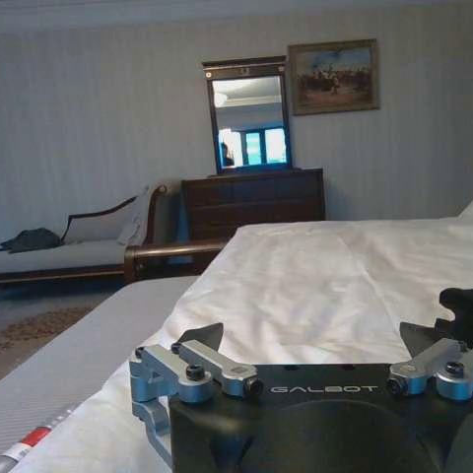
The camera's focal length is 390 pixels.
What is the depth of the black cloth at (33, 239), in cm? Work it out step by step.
Physical span ≈ 49.7 cm
Endpoints: (0, 244), (57, 236)
Span in the image = √((57 - 0)² + (244 - 236)²) = 58 px
Distance = focal length · physical span / span in the image = 390 · 49.7 / 58 = 334.2 cm
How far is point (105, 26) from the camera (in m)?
3.40
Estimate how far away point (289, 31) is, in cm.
347.6
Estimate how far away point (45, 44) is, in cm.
340.5
